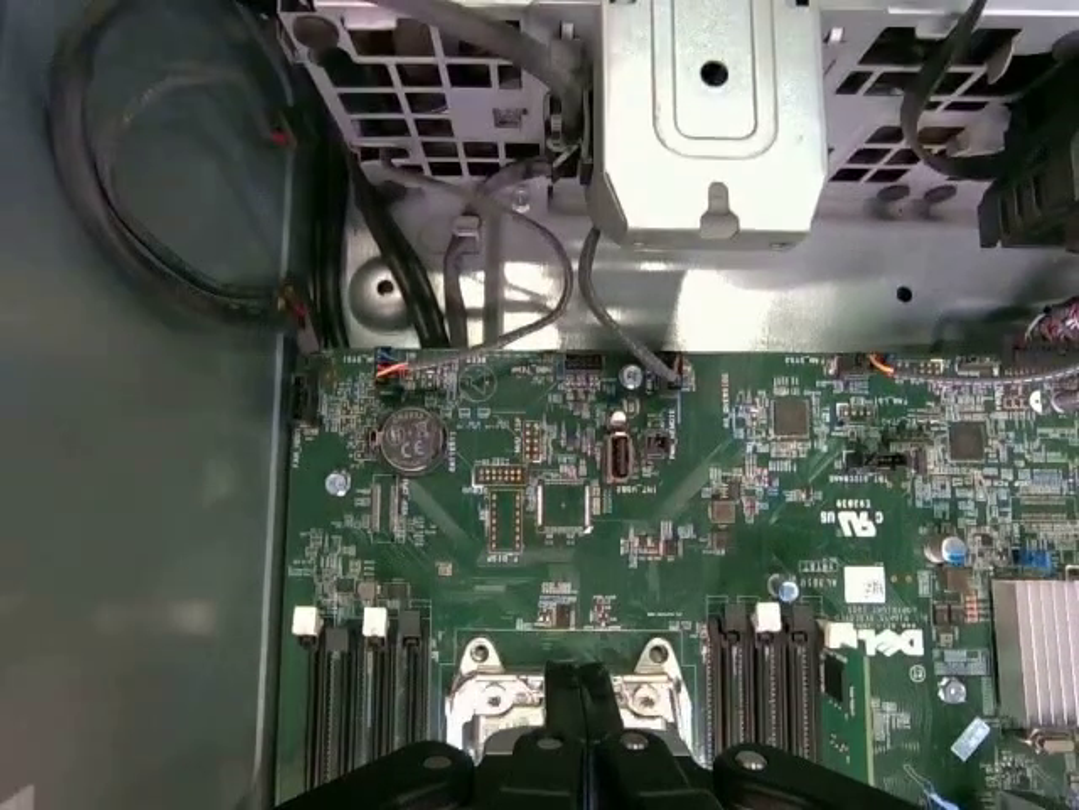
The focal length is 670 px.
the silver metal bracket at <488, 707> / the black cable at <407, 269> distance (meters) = 0.146
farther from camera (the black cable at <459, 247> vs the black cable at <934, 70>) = black cable at <459, 247>
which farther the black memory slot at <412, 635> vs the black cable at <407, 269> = black cable
